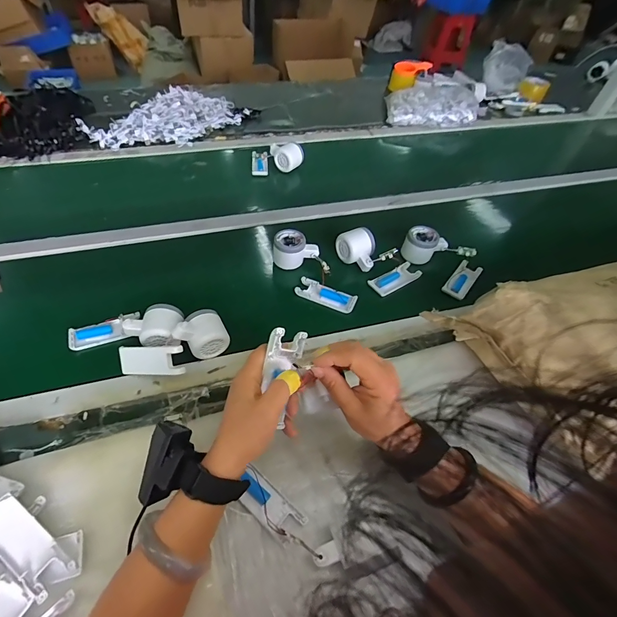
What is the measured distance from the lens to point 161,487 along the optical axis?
11.14 inches

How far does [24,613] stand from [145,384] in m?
0.250

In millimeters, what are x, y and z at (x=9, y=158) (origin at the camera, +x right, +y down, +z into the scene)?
(-715, -358, 762)

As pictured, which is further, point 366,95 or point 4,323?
point 366,95

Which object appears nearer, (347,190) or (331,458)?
(331,458)

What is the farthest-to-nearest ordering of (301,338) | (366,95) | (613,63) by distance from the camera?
1. (613,63)
2. (366,95)
3. (301,338)

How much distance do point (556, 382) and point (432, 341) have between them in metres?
0.173

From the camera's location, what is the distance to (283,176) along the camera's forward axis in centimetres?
87.7

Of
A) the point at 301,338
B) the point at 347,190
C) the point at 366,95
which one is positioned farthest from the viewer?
the point at 366,95

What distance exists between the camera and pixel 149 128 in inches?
34.18

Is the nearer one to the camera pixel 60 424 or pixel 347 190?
pixel 60 424

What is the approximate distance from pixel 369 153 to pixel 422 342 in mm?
685

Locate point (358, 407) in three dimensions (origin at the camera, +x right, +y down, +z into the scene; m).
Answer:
(0.047, 0.099, 0.338)

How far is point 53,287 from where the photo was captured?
67.7cm

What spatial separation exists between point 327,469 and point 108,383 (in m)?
0.316

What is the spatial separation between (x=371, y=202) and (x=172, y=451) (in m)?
0.695

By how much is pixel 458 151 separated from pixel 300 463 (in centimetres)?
112.4

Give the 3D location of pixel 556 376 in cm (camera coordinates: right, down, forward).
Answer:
(28.2, 8.0, 41.9)

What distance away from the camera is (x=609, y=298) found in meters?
0.431

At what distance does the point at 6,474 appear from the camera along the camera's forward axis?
35.0 centimetres

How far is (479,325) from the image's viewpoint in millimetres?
491

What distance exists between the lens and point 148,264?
770 millimetres

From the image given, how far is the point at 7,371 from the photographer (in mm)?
610
